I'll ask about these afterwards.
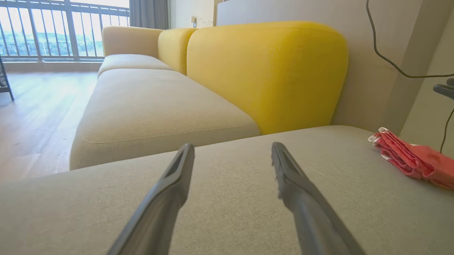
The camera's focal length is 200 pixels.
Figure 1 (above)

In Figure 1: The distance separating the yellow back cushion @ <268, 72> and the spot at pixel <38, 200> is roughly 0.603 meters.
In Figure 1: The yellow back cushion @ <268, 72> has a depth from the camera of 0.632 meters.
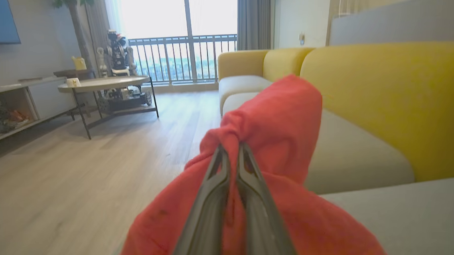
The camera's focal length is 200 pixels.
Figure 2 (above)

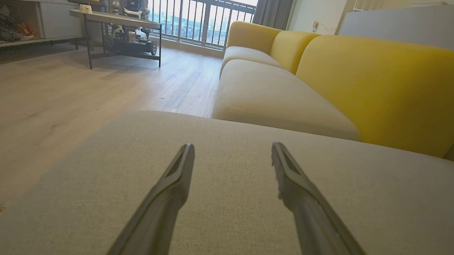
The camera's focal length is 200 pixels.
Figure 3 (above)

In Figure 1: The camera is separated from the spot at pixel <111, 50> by 2.026 meters.
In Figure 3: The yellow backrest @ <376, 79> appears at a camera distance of 0.700 meters.
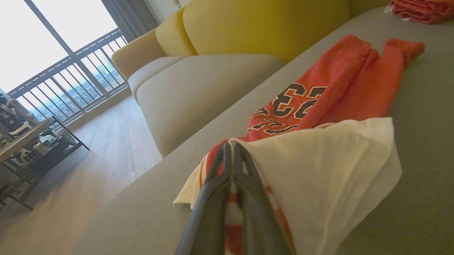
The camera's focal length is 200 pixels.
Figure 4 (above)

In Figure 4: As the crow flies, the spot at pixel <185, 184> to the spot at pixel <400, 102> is 0.328 meters.
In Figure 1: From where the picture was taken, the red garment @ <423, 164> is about 0.337 meters away.
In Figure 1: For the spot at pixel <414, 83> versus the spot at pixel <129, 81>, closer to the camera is the spot at pixel <414, 83>.
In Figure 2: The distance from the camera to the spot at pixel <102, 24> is 2.614 meters.
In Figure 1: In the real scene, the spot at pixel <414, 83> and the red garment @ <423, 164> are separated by 0.414 meters, point to point.
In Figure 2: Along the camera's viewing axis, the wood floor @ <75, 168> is 1.217 meters out.
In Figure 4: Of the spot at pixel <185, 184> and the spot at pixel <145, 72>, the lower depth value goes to the spot at pixel <185, 184>.
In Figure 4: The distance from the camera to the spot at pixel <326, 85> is 0.306 meters.
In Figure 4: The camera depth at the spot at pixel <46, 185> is 1.661 meters.
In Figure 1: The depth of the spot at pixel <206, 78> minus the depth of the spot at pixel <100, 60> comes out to -1.625 meters.
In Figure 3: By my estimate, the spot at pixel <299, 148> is 0.423 meters from the camera.
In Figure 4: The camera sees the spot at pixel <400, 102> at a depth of 0.255 meters.
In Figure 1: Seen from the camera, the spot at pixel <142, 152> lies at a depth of 0.536 meters.
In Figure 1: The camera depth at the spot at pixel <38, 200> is 0.254 meters.
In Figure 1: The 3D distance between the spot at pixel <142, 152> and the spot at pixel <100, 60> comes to 2.816 meters.
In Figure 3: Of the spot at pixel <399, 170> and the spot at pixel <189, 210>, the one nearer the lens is the spot at pixel <189, 210>.
